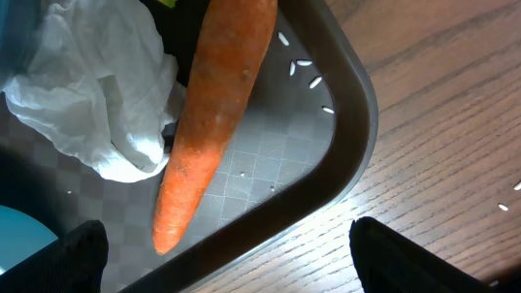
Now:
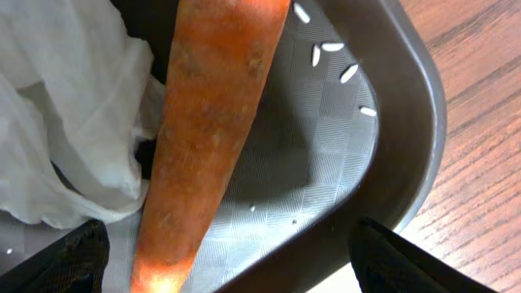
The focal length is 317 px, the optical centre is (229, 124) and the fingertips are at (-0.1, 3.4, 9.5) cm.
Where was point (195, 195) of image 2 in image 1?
[202, 155]
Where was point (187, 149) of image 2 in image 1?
[199, 125]
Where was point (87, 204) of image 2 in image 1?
[126, 163]
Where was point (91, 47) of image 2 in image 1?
[144, 59]
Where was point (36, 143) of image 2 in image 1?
[105, 115]
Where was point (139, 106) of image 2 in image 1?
[168, 99]
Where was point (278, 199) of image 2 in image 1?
[262, 169]
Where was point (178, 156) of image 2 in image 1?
[192, 129]
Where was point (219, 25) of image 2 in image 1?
[224, 48]
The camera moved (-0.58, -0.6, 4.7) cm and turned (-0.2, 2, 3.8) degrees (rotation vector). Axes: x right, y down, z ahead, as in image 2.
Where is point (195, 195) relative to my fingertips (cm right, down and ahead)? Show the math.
Same point in image 1: (202, 155)
Lens distortion: small
Without the rotation = (202, 155) rotated by (0.2, -2, -3.8) degrees = (193, 156)
Disparity in y = 156 - 195 = -39 px
Pixels from centre = 156 - 124 = 32 px
Depth = (focal length * move down - pixels from centre * move ahead) / disparity = (317 * (-0.6) - 32 * 4.7) / (-39) = (-190.2 - 150.4) / (-39) = -340.6 / (-39) = 8.7 cm
Right of the camera = (x - centre x) * depth / focal length = (195 - 229) * 8.7 / 317 = -0.9 cm
Down from the camera = (y - centre y) * depth / focal length = (195 - 124) * 8.7 / 317 = 1.9 cm
Offset = (right, down, depth) - fingertips = (-0.9, 1.9, 8.7) - (-0.1, 3.4, 9.5) = (-0.8, -1.5, -0.8) cm
Between the fingers? maybe
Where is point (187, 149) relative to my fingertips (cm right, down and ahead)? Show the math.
Same point in image 1: (199, 125)
Lens distortion: small
Without the rotation = (199, 125) rotated by (0.2, -2, -3.8) degrees = (188, 126)
Disparity in y = 126 - 149 = -23 px
Pixels from centre = 126 - 124 = 2 px
Depth = (focal length * move down - pixels from centre * move ahead) / disparity = (317 * (-0.6) - 2 * 4.7) / (-23) = (-190.2 - 9.4) / (-23) = -199.6 / (-23) = 8.7 cm
Right of the camera = (x - centre x) * depth / focal length = (187 - 229) * 8.7 / 317 = -1.2 cm
Down from the camera = (y - centre y) * depth / focal length = (149 - 124) * 8.7 / 317 = 0.7 cm
Offset = (right, down, depth) - fingertips = (-1.2, 0.7, 8.7) - (-0.1, 3.4, 9.5) = (-1.1, -2.7, -0.8) cm
Between the fingers? no
